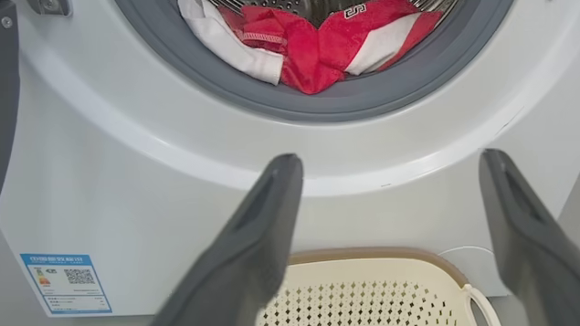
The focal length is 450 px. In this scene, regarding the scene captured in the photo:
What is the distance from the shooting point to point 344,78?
418 mm

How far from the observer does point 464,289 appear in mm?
495

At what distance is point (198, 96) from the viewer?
42.2cm

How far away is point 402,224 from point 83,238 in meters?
0.319

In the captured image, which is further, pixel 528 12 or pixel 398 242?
pixel 398 242

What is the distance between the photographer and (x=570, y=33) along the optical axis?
13.06 inches

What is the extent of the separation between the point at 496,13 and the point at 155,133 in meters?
0.329

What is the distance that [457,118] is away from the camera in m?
0.403

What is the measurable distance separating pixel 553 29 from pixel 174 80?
1.103 feet

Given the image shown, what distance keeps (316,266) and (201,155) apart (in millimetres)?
173

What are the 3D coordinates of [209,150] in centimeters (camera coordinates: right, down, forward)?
(-7.4, -1.3, 46.2)

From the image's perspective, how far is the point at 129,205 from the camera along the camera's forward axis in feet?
1.562

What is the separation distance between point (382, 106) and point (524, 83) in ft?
0.446

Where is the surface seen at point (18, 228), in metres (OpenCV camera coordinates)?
(-0.251, 0.060, 0.496)

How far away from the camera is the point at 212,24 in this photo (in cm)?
38.8

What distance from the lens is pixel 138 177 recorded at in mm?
459

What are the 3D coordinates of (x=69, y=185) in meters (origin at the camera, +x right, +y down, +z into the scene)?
(-0.193, 0.019, 0.461)

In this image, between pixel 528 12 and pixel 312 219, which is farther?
pixel 312 219

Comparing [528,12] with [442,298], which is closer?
[528,12]

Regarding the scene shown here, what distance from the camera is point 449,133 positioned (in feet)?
1.355

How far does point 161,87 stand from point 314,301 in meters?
0.296
